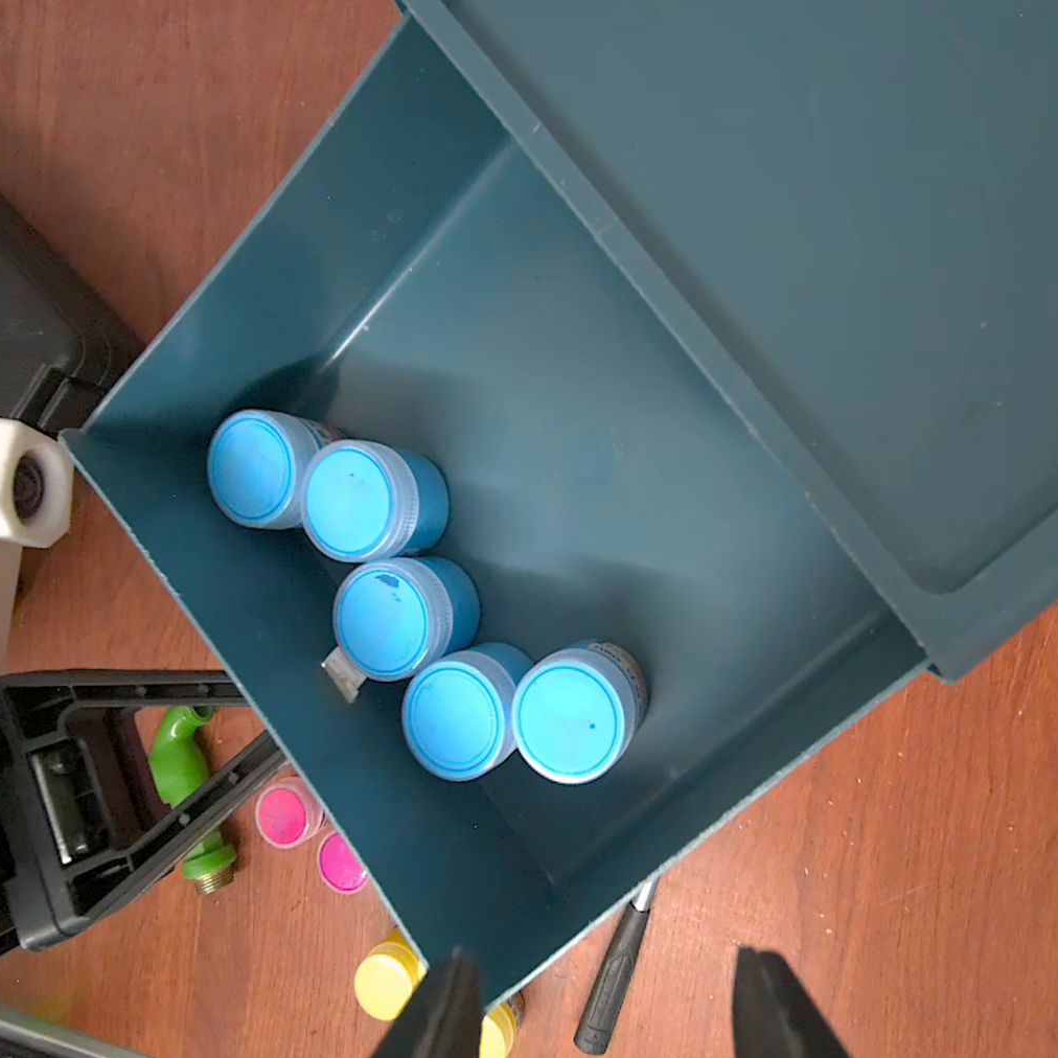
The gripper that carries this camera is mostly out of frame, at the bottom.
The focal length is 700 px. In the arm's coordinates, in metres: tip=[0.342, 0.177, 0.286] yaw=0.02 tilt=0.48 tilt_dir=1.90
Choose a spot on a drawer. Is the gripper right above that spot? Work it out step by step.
Drawer: pixel (618, 474)
Where the gripper would land: (683, 748)
Error right in the image ~ -0.023 m
Error up in the image ~ 0.088 m
Image right, in the arm's axes = (cos(yaw), sin(yaw)) = (cos(0.02), sin(0.02)) = (1.000, 0.020)
Image up, in the arm's axes = (-sin(yaw), cos(yaw)) = (-0.020, 1.000)
Move = error right * image right + error up * image up = -0.023 * (1.000, 0.020) + 0.088 * (-0.020, 1.000) = (-0.025, 0.088) m
New position = tip + move = (0.342, 0.177) + (-0.025, 0.088) = (0.317, 0.265) m
Distance to move = sqrt((-0.025)**2 + 0.088**2) = 0.091 m
Lined up (within 0.02 m)? 0.091 >= 0.02, so no
